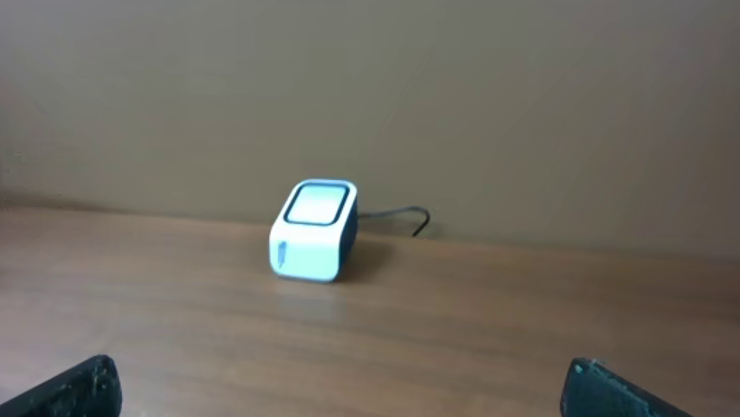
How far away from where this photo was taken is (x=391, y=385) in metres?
0.39

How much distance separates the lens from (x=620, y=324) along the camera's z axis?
0.46 m

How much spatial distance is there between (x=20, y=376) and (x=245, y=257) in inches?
10.92

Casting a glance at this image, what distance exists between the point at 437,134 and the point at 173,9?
413 mm

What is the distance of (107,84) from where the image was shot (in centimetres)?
71.1

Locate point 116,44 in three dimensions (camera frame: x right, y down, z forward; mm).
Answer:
(-389, -252, 680)

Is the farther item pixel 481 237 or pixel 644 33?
pixel 481 237

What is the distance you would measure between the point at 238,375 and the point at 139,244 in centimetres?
35.9

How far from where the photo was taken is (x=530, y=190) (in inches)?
23.91

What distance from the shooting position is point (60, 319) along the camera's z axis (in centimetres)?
48.3

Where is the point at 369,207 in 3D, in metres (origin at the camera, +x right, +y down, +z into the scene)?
(-0.002, -0.001, 0.673)

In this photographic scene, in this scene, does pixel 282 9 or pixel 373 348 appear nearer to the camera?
pixel 373 348

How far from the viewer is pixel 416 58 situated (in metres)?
0.58

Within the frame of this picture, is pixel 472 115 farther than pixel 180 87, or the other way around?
pixel 180 87

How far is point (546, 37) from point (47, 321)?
2.117ft

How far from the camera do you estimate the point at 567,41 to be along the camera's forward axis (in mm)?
536

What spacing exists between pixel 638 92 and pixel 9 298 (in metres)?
0.78

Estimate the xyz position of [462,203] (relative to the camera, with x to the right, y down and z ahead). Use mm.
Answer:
(125, -7, 636)

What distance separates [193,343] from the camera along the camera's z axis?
44.2cm

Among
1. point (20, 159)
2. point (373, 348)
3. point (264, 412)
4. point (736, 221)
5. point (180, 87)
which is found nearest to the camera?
point (264, 412)

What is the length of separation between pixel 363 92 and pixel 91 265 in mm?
436

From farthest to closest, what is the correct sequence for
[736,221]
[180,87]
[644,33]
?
[180,87] → [736,221] → [644,33]

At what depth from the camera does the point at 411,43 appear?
578 mm
